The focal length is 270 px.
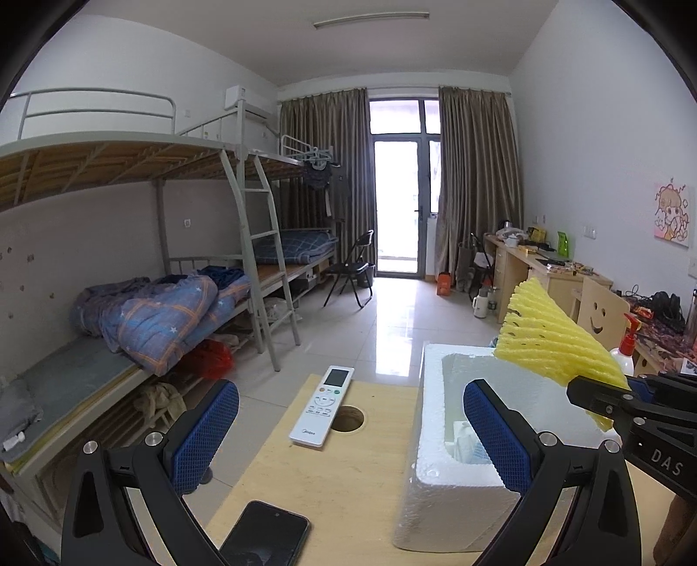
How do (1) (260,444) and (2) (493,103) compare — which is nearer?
(1) (260,444)

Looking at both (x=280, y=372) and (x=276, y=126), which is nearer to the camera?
(x=280, y=372)

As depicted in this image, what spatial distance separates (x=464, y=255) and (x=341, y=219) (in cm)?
159.7

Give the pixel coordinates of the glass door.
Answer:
(398, 204)

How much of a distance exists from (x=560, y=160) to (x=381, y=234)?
254.9cm

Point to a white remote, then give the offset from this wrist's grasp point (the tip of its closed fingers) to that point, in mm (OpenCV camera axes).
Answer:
[323,404], offset (-42, 122, 263)

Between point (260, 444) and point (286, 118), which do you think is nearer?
point (260, 444)

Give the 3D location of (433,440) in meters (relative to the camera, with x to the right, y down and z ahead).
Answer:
(0.056, 0.093, 0.158)

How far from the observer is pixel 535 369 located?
132mm

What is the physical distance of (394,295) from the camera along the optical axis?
3066mm

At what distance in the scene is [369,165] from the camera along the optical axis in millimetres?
3209

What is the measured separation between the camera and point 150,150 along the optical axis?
36.75 inches

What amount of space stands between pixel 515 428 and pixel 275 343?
212.2cm

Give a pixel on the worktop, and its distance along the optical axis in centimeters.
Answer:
(349, 478), 28.3 centimeters

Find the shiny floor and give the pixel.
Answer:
(383,317)

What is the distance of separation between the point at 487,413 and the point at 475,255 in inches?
117.80

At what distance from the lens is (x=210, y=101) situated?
1972 millimetres

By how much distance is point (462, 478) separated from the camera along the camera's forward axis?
12.5 centimetres

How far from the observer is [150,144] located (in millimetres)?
843

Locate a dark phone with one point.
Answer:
[266, 538]

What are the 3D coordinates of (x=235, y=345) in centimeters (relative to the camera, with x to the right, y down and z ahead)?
(-85.2, 31.2, 185.6)

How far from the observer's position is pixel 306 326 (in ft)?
7.75
